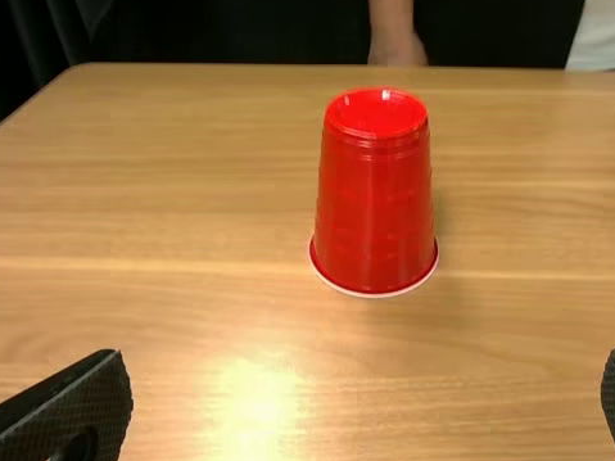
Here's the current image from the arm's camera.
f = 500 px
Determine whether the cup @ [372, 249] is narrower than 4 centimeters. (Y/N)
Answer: N
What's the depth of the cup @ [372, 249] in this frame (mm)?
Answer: 318 millimeters
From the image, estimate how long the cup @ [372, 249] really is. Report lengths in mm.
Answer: 136 millimeters
